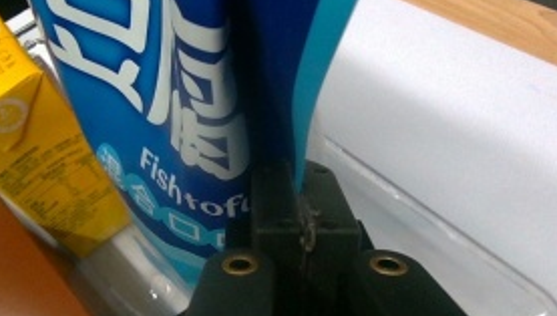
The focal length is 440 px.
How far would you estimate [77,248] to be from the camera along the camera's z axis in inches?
8.52

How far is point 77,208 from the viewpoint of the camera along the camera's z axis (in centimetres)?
19.9

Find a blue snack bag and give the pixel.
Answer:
[151,87]

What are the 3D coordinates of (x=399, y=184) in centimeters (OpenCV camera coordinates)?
(6.5, 1.4, 24.3)

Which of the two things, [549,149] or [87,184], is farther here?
[549,149]

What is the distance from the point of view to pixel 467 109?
10.65 inches

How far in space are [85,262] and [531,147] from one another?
0.826 feet

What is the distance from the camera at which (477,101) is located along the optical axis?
10.79 inches

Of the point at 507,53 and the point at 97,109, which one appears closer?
the point at 97,109

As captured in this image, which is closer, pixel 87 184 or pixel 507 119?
pixel 87 184

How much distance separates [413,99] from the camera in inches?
10.94

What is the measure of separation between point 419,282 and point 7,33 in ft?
0.550

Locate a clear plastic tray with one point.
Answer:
(441, 266)

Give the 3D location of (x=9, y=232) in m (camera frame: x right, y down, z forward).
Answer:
(-0.111, 0.031, 0.170)

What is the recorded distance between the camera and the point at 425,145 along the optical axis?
25.7 cm

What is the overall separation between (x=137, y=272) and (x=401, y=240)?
13.6 cm

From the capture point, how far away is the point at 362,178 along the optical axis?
9.70 inches

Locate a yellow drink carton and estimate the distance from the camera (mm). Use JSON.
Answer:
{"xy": [11, 127], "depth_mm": 152}

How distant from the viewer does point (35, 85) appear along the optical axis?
0.149m

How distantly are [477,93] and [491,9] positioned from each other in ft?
0.371
